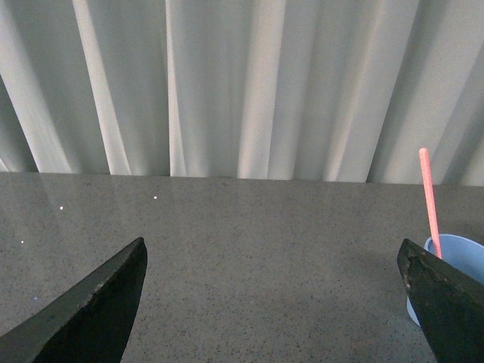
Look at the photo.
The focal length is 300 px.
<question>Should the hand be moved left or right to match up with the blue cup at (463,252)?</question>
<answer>right</answer>
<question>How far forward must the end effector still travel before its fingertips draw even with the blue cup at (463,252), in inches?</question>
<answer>7.4 inches</answer>
